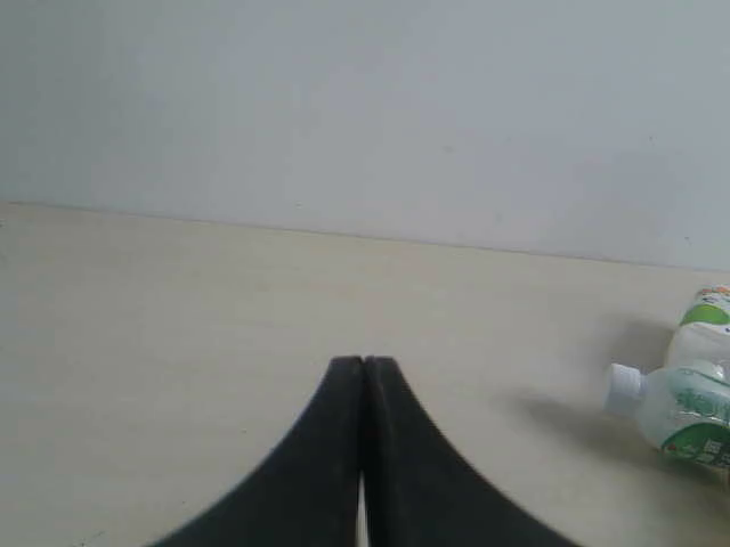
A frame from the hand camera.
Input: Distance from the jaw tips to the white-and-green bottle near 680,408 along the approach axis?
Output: Approx. 21.6 centimeters.
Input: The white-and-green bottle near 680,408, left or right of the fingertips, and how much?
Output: I'd say 21.0 centimeters right.
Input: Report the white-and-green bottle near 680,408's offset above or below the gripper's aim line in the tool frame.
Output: Move 16.1 centimeters down.
